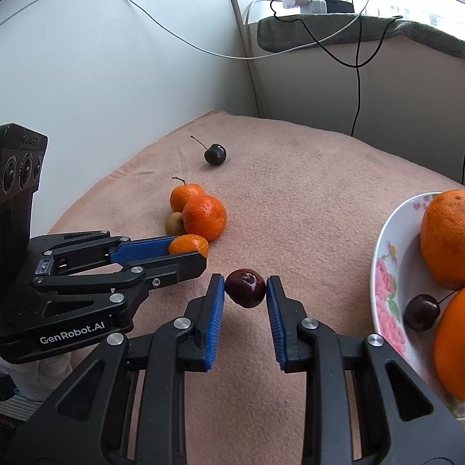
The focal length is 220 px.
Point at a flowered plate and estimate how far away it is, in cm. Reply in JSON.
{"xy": [400, 275], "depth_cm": 11.8}
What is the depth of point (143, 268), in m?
0.111
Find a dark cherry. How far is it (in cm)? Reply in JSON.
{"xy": [245, 286], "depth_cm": 11.9}
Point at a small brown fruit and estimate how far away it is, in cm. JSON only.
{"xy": [174, 223], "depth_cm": 19.5}
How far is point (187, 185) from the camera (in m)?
0.215
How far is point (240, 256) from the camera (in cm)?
17.9
